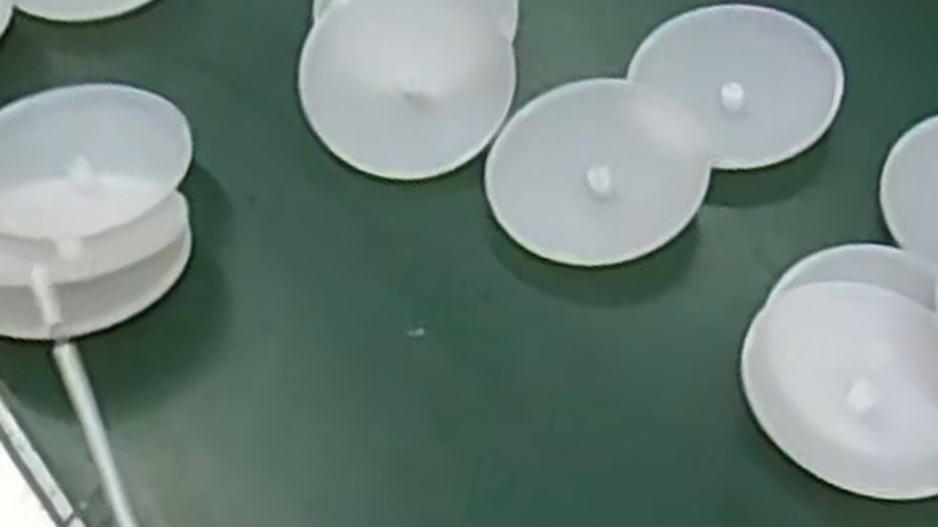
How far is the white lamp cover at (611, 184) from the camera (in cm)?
64.6
